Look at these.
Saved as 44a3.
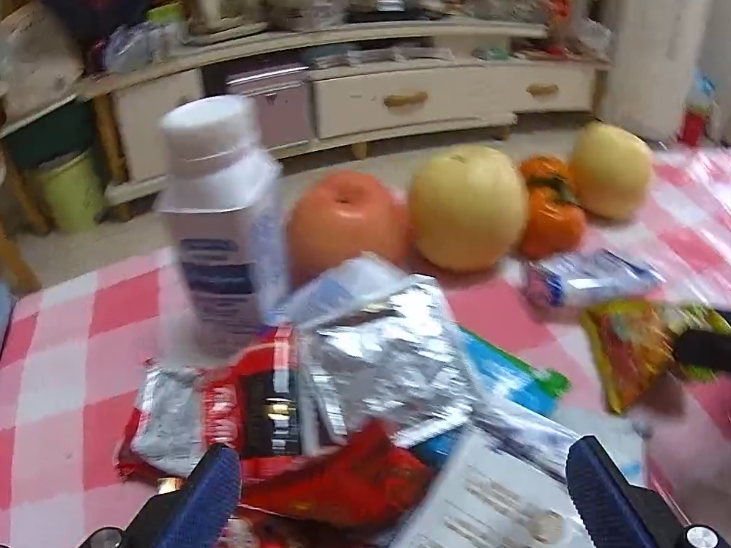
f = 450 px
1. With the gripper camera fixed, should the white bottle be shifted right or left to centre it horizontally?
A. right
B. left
A. right
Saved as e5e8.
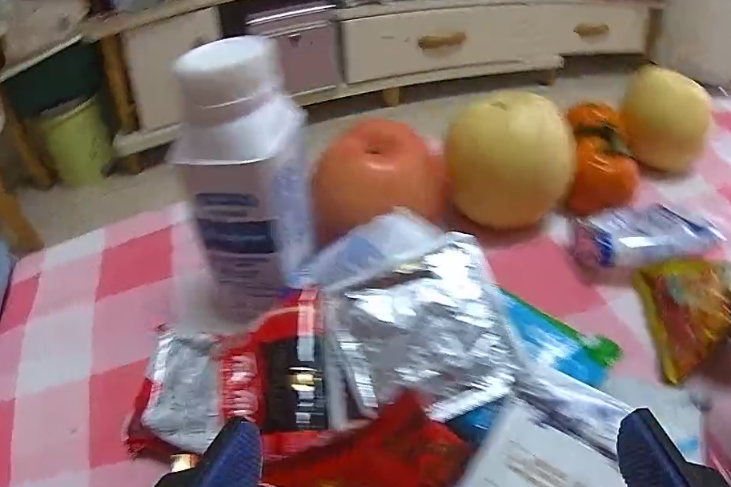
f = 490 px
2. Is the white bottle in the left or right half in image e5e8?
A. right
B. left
B. left
